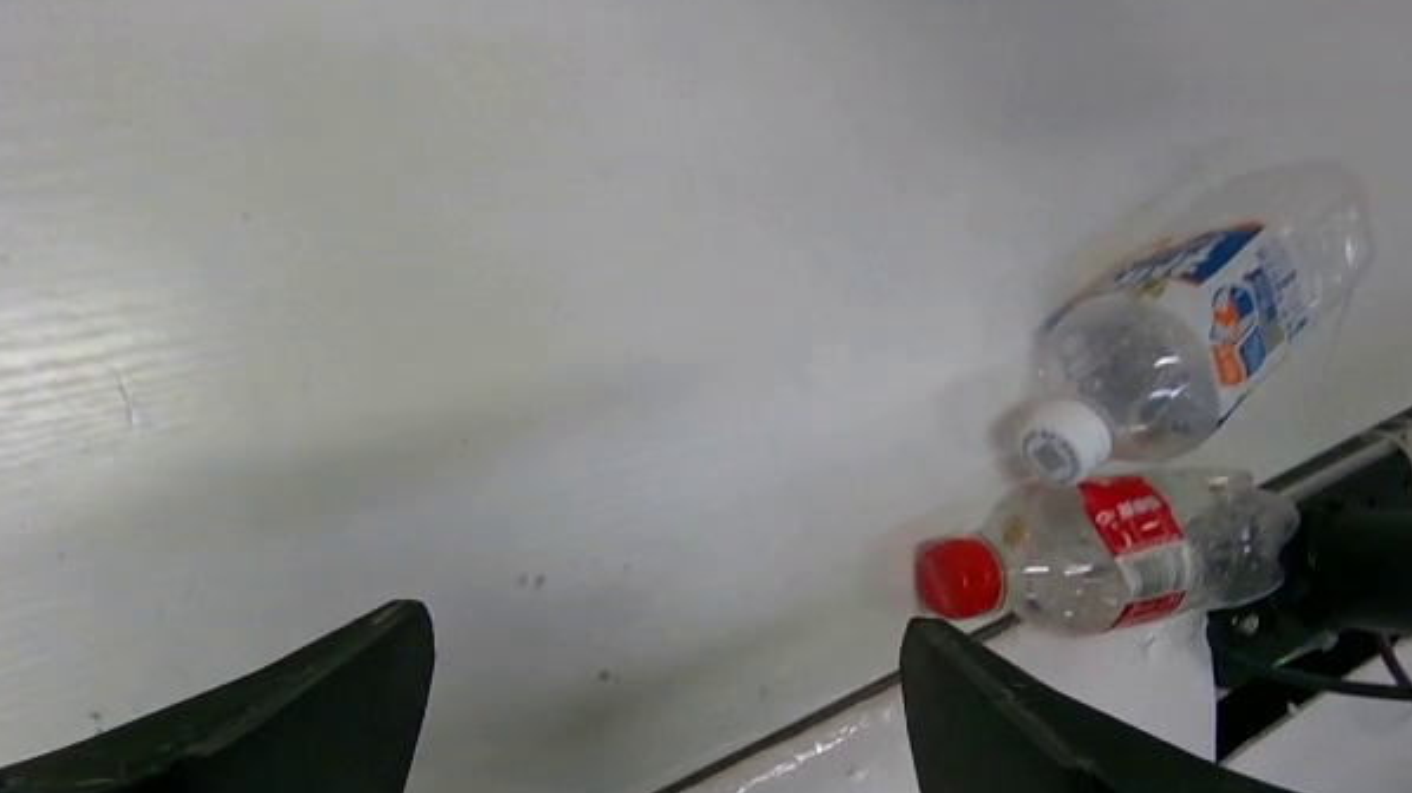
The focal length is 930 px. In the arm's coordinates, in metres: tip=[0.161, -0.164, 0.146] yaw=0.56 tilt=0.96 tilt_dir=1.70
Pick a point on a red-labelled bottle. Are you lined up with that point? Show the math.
Red-labelled bottle: pixel (1115, 551)
Spot straight below the gripper: (436, 560)
Error right in the image ≈ 0.238 m
Error up in the image ≈ -0.002 m
Image right, in the arm's axes = (cos(yaw), sin(yaw)) = (cos(0.56), sin(0.56)) = (0.847, 0.531)
Image up, in the arm's axes = (-sin(yaw), cos(yaw)) = (-0.531, 0.847)
Move = error right × image right + error up × image up = 0.238 × (0.847, 0.531) + (-0.002) × (-0.531, 0.847) = (0.203, 0.125) m
Goal = tip + move = (0.161, -0.164) + (0.203, 0.125) = (0.364, -0.039) m
Distance to move = √(0.203² + 0.125²) = 0.238 m
Lined up (within 0.02 m)? 0.238 ≥ 0.02, so no
